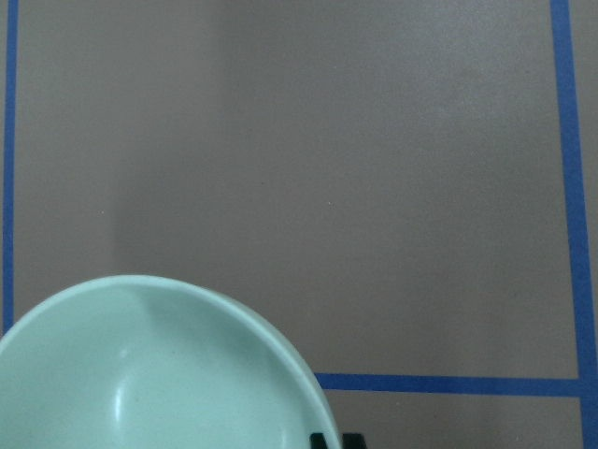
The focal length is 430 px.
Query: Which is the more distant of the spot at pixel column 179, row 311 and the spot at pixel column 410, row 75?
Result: spot at pixel column 410, row 75
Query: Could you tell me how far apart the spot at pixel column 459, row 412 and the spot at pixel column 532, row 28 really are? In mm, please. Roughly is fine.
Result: 236
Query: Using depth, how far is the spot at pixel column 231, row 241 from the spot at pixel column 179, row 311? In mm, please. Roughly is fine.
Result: 109
